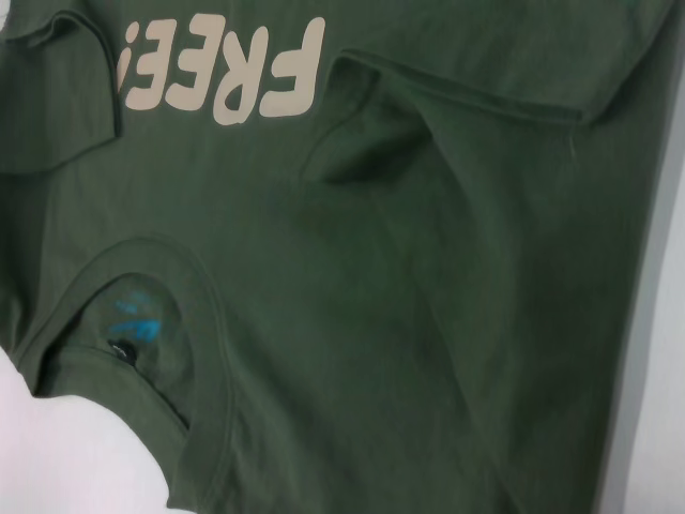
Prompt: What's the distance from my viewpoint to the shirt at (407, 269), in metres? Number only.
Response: 0.251

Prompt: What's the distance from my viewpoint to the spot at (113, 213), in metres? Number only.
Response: 0.380

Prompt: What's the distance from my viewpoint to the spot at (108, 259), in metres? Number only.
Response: 0.375

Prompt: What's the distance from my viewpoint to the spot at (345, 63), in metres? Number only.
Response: 0.272

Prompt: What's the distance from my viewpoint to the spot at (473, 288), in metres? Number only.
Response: 0.230

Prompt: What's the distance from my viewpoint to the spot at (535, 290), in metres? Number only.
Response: 0.213

